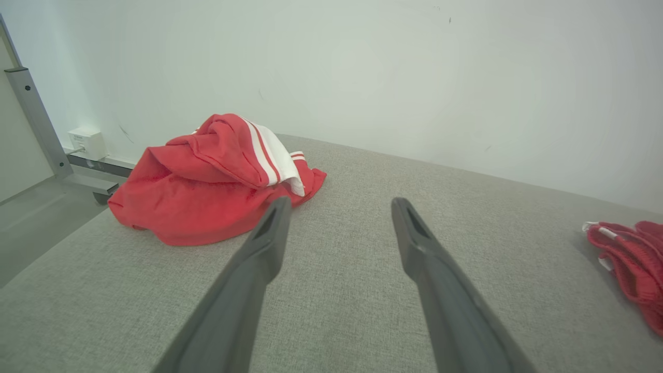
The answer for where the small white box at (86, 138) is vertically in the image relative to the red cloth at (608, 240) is up.
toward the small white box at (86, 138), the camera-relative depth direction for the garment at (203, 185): farther
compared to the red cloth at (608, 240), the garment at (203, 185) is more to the left in this shot.
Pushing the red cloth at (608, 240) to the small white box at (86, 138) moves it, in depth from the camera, farther
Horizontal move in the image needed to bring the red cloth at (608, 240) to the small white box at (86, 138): left.
